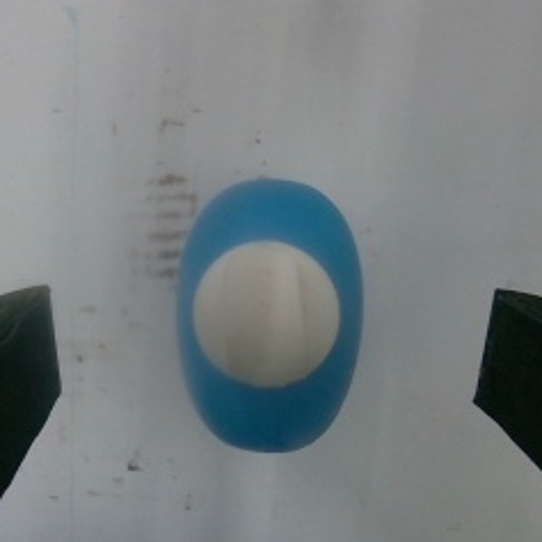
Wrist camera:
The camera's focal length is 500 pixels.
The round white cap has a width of 1.2 in.
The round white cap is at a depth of 4.1 in.
